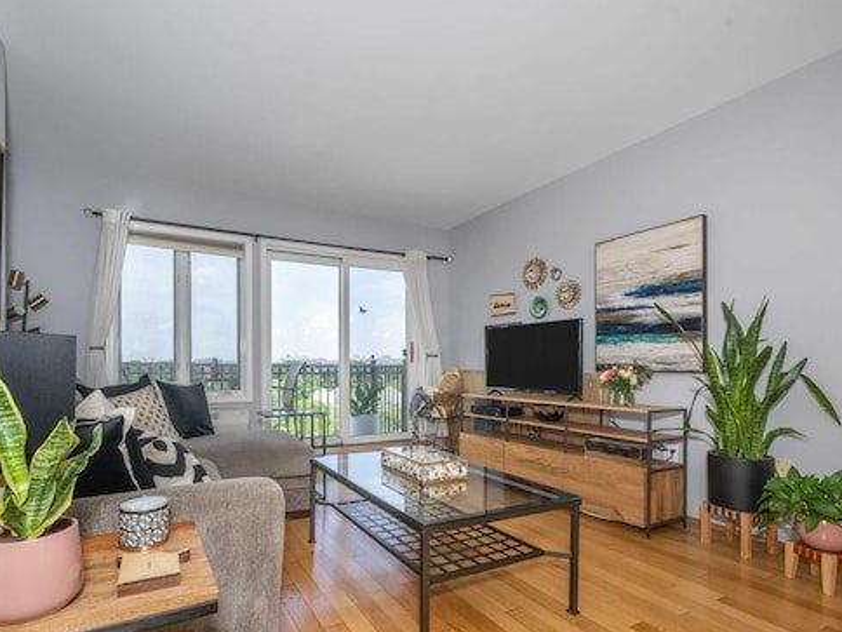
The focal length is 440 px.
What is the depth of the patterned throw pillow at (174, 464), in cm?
169.3
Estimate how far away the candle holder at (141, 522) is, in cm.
98.7
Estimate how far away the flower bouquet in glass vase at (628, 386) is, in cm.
302.8
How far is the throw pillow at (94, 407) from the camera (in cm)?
189.8
